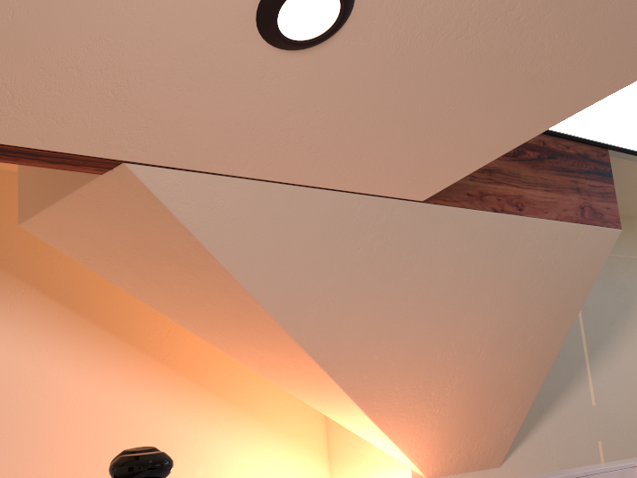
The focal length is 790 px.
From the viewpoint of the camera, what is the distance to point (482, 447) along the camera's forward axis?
3649 millimetres

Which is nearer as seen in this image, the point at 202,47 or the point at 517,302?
the point at 202,47

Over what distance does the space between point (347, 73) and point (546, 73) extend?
2.23 feet

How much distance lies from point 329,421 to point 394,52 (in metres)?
2.28

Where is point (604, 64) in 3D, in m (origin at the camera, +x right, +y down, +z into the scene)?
(0.86, -0.53, 2.47)

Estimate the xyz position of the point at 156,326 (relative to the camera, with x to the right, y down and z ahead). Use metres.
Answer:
(-0.71, 0.38, 3.43)

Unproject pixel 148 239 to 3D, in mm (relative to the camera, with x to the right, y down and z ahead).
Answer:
(-505, 3, 2333)

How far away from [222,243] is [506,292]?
137 cm

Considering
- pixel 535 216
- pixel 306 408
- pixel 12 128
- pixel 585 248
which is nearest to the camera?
pixel 12 128

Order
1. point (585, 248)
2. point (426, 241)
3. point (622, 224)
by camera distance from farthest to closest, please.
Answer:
1. point (622, 224)
2. point (585, 248)
3. point (426, 241)

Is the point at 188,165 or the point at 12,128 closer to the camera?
the point at 12,128

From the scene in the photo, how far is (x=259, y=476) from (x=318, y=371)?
3.46ft

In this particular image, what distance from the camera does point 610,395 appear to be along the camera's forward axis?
4.53 metres

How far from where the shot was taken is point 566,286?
340 cm

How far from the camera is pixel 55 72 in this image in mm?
1711

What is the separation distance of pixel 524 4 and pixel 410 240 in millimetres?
890

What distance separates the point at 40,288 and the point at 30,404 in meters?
0.46

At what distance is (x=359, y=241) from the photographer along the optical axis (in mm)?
2589

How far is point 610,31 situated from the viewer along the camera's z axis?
235 cm

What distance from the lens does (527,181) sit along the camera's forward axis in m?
3.09

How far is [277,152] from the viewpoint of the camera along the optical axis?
2.20m

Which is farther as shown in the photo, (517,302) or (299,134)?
(517,302)

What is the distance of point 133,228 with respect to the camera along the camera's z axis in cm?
230
